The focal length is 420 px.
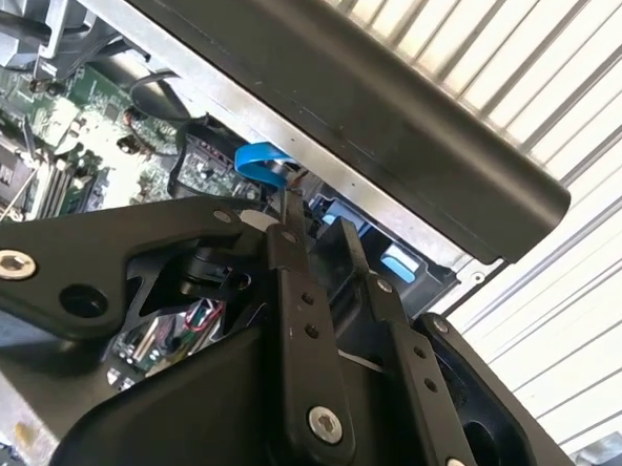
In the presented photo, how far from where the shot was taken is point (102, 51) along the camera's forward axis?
20.4 centimetres

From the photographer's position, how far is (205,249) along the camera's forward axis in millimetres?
104

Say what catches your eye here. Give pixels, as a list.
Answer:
- blue disk wire (262, 160)

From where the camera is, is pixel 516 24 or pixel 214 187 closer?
pixel 516 24

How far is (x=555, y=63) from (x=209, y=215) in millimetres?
269

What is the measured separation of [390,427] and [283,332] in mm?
27

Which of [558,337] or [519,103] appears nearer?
[519,103]

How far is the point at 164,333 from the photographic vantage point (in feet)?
1.09

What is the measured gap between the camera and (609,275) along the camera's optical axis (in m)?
0.33

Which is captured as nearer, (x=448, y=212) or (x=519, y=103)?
(x=448, y=212)

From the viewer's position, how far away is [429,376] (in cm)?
8.7

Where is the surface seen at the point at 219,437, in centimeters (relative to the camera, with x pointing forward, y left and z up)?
(6.3, 1.4, -3.1)

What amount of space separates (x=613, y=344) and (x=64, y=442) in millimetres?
420

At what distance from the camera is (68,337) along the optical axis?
6.2cm

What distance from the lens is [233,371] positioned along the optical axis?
0.07 m

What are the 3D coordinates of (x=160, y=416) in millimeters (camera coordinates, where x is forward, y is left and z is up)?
(61, 23, -27)

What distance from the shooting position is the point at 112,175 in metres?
0.36

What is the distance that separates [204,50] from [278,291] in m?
0.10
